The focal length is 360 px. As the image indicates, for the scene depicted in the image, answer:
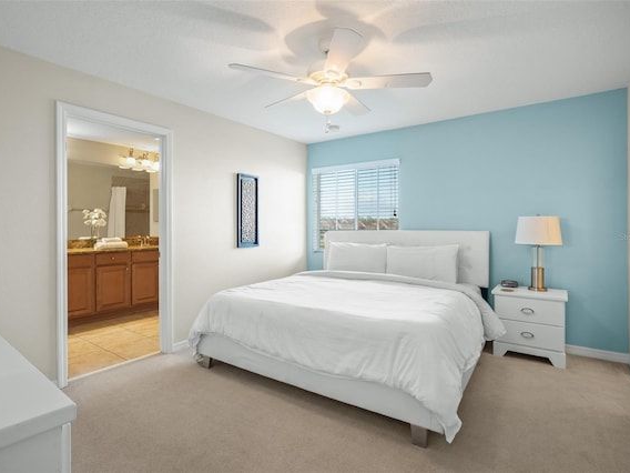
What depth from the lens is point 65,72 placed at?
271 cm

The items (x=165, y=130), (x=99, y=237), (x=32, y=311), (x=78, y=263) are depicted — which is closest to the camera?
(x=32, y=311)

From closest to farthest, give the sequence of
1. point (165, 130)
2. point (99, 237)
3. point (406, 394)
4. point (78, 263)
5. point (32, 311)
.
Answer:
point (406, 394), point (32, 311), point (165, 130), point (78, 263), point (99, 237)

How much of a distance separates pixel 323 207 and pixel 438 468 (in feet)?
12.5

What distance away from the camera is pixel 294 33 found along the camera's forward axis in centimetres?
225

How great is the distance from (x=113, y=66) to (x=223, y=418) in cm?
267

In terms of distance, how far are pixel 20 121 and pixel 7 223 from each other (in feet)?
2.40

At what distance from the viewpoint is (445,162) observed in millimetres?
4171

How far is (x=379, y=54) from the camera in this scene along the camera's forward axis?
99.6 inches

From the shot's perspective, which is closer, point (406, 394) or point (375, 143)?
point (406, 394)

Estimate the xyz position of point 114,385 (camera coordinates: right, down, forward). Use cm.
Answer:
(-153, 114, 270)

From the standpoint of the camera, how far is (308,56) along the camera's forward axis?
8.32 ft

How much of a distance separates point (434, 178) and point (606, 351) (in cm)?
231

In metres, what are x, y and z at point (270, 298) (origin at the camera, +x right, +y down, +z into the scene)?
(-0.35, 0.48, 2.78)

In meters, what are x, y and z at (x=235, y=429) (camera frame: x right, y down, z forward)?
(-0.48, 1.16, 2.14)

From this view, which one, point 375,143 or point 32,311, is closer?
point 32,311

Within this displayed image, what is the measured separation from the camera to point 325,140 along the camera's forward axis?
5.08 metres

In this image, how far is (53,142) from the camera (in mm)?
2649

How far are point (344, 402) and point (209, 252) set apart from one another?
2.24 metres

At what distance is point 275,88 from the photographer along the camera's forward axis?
312 cm

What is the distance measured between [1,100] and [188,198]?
1.59 meters

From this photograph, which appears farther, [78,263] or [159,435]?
[78,263]

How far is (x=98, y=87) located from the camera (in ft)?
9.53
